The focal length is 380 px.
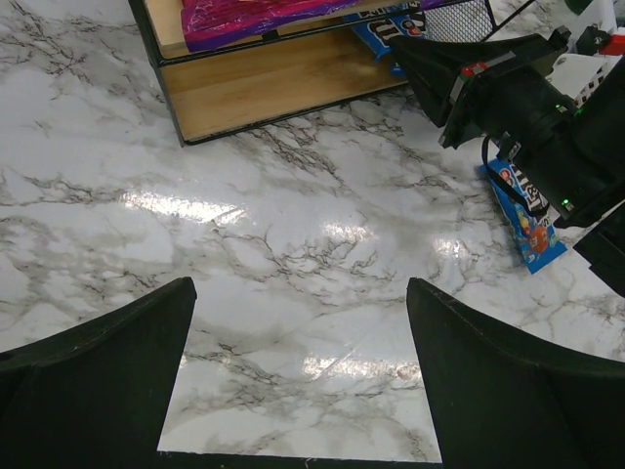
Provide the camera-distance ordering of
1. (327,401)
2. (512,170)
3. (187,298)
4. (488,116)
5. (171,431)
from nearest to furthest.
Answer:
(187,298), (488,116), (171,431), (327,401), (512,170)

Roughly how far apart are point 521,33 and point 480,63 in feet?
0.84

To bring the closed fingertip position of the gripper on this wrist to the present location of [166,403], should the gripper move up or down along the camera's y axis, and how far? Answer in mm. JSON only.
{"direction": "down", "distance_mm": 35}

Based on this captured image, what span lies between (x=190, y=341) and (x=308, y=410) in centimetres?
13.7

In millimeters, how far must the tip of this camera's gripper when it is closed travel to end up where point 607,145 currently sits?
210

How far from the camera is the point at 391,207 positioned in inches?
16.31

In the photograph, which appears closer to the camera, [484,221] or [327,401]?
[327,401]

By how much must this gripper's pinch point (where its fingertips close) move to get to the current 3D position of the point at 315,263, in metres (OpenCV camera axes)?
(0.007, 0.006, 0.244)

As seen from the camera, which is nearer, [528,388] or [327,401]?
[528,388]

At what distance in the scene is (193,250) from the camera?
366 millimetres

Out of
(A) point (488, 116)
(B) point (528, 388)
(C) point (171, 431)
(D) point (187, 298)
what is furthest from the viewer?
(C) point (171, 431)

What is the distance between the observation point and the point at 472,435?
0.09 meters

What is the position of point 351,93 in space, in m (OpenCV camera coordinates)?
(0.037, -0.150, 0.393)

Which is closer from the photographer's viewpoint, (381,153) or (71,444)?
(71,444)

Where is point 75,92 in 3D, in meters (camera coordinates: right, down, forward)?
(-0.219, -0.134, 0.346)

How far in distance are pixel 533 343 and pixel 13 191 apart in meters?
0.41

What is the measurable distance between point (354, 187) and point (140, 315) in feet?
1.06

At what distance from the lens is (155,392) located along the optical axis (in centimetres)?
11.5

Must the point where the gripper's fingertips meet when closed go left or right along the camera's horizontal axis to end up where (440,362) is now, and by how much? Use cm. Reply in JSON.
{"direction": "right", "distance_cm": 4.3}

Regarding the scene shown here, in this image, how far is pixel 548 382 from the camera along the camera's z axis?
6.1 centimetres

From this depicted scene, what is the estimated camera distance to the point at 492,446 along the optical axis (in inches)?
3.17

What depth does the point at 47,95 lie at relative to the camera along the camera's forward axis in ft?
1.12

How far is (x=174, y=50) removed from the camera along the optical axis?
208 millimetres

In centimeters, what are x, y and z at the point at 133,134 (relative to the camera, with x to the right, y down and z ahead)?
(-17.0, -9.8, 35.6)

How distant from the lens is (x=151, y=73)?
0.36 metres

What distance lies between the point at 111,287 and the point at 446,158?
1.219ft

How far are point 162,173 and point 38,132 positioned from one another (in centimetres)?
11.0
